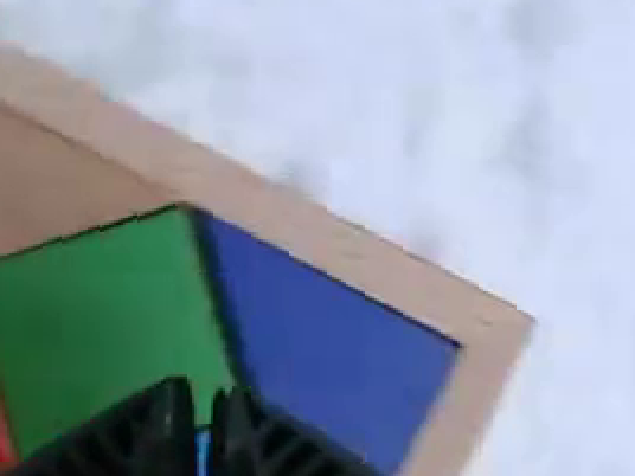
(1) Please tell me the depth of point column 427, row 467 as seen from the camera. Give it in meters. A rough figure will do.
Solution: Somewhere near 0.17 m.
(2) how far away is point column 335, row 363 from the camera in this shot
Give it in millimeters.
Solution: 170 mm from the camera.
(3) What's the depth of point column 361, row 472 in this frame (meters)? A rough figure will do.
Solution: Point column 361, row 472 sits about 0.11 m away.
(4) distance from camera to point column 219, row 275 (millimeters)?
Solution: The depth is 172 mm.
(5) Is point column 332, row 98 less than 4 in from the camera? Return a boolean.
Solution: false
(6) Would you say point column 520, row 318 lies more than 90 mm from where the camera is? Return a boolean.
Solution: true
